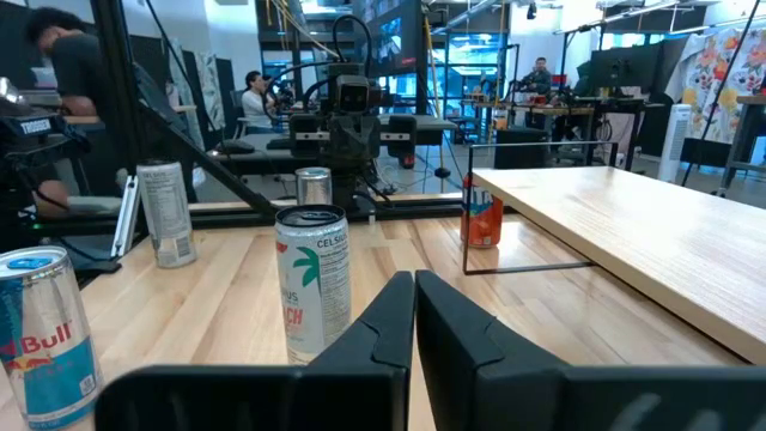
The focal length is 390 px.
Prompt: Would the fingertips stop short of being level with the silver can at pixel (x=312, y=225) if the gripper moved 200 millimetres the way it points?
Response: no

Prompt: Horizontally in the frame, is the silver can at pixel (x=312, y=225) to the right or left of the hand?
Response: left

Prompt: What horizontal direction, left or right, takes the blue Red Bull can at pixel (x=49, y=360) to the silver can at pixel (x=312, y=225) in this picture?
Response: right

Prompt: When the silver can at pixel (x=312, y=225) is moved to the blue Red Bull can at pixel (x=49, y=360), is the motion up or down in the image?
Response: down

